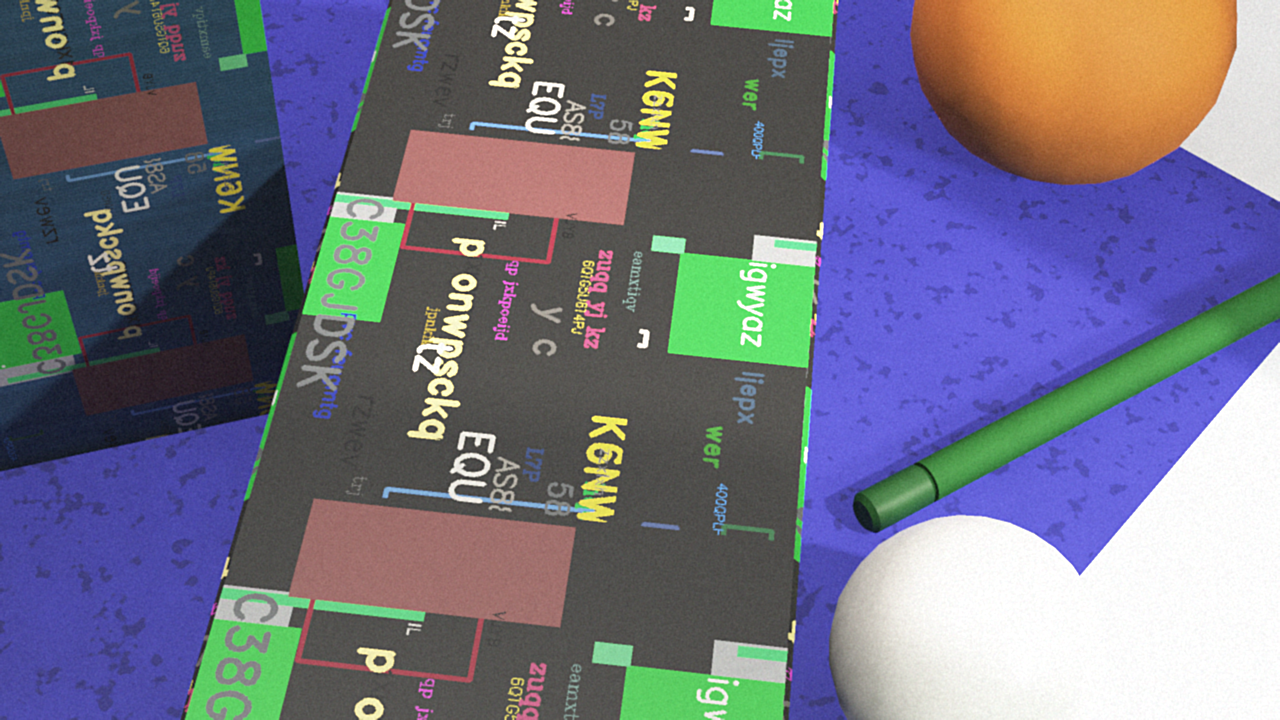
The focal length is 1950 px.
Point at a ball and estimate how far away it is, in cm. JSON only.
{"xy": [966, 628], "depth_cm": 28.7}
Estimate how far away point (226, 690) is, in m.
0.236
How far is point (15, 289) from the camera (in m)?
0.315
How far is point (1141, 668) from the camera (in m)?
0.331
